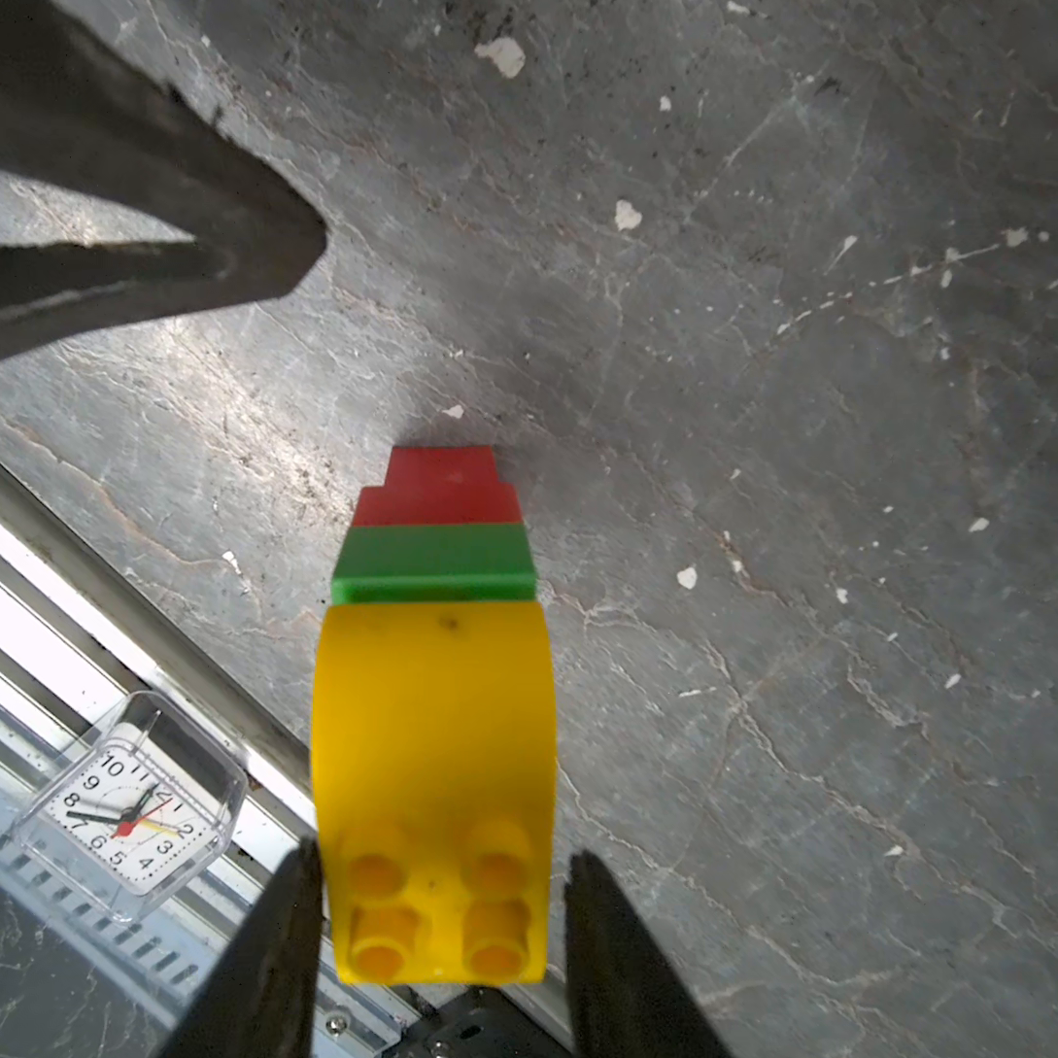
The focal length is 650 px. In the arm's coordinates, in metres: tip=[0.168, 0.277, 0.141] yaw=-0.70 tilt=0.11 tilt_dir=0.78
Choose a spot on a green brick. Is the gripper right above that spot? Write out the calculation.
Green brick: at (385, 575)
Going straight down, the gripper lands at: (456, 885)
Gap right in the picture ≈ -0.012 m
Gap up in the picture ≈ 0.034 m
Picture right, in the arm's axes = (cos(yaw), sin(yaw)) = (cos(-0.70), sin(-0.70)) = (0.765, -0.644)
Picture up, in the arm's axes = (-sin(yaw), cos(yaw)) = (0.644, 0.765)
Move = gap right × picture right + gap up × picture up = -0.012 × (0.765, -0.644) + 0.034 × (0.644, 0.765) = (0.013, 0.034) m
New position = tip + move = (0.168, 0.277) + (0.013, 0.034) = (0.181, 0.311) m
Distance to move = √(0.013² + 0.034²) = 0.036 m
Lined up (within 0.02 m)? 0.036 ≥ 0.02, so no
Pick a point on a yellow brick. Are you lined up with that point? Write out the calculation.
Yellow brick: at (437, 689)
Going straight down, the gripper lands at: (456, 885)
Gap right in the picture ≈ -0.003 m
Gap up in the picture ≈ 0.025 m
Picture right, in the arm's axes = (cos(yaw), sin(yaw)) = (cos(-0.70), sin(-0.70)) = (0.765, -0.644)
Picture up, in the arm's axes = (-sin(yaw), cos(yaw)) = (0.644, 0.765)
Move = gap right × picture right + gap up × picture up = -0.003 × (0.765, -0.644) + 0.025 × (0.644, 0.765) = (0.014, 0.021) m
New position = tip + move = (0.168, 0.277) + (0.014, 0.021) = (0.182, 0.298) m
Distance to move = √(0.014² + 0.021²) = 0.025 m
Lined up (within 0.02 m)? 0.025 ≥ 0.02, so no
